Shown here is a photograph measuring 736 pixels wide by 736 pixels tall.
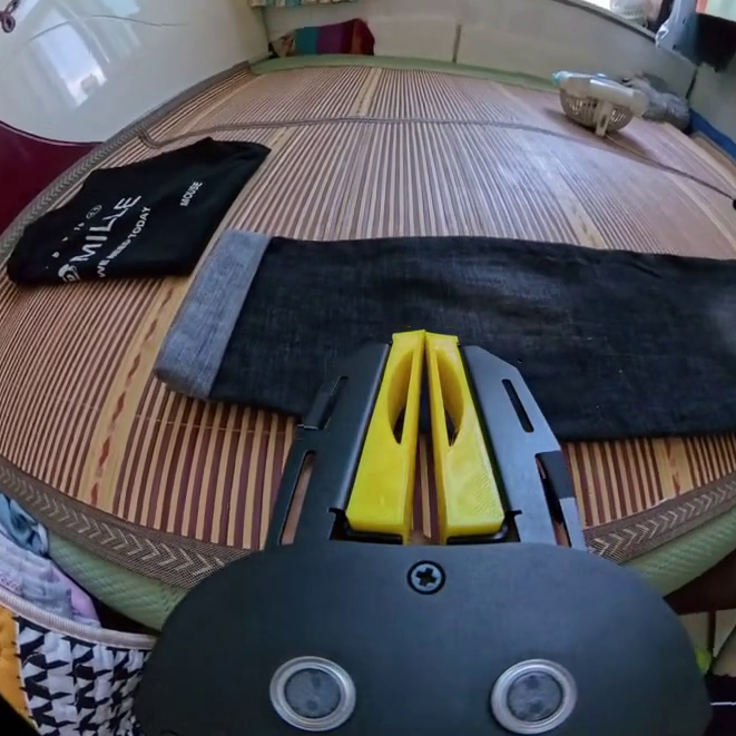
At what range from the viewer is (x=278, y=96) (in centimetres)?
91.2

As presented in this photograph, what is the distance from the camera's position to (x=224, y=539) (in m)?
0.26

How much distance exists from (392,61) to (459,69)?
41.3cm

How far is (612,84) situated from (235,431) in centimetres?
156.1

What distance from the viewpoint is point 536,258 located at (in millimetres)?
365

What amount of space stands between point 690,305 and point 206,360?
0.69m

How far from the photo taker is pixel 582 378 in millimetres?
297

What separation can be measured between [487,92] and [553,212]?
1058 millimetres

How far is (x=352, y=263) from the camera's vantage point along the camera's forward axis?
385mm

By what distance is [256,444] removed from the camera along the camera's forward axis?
0.30 metres

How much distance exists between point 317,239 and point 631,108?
137.4 centimetres

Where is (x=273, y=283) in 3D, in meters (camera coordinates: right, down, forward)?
(-0.115, -0.098, 0.361)

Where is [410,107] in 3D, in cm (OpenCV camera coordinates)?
(10.8, -83.9, 79.0)

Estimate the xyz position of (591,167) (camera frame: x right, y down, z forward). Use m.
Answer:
(0.569, -0.516, 0.566)

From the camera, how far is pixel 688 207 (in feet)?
1.64

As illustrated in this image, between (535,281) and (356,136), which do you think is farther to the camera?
(356,136)

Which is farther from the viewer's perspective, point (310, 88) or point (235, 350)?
point (310, 88)

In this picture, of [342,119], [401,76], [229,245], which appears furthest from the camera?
[401,76]

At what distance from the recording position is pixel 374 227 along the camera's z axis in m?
0.44

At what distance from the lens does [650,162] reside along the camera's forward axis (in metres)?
0.66

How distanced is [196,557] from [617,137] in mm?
1731

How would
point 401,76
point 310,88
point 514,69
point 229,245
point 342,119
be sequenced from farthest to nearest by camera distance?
point 514,69 → point 401,76 → point 310,88 → point 342,119 → point 229,245

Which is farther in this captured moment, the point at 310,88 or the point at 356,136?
the point at 310,88
